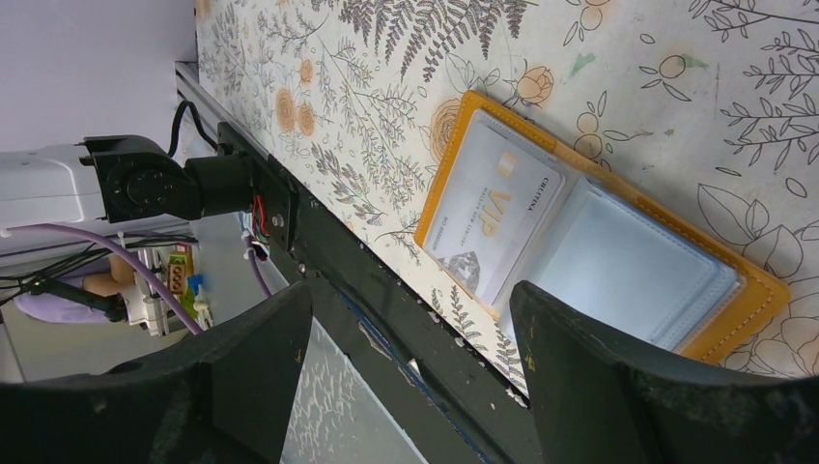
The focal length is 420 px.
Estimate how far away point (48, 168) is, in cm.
32.9
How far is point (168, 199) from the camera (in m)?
0.384
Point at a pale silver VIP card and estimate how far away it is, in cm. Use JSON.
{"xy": [501, 188], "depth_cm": 20.6}
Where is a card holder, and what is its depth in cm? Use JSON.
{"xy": [598, 246], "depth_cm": 17.4}
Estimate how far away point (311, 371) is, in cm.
46.1
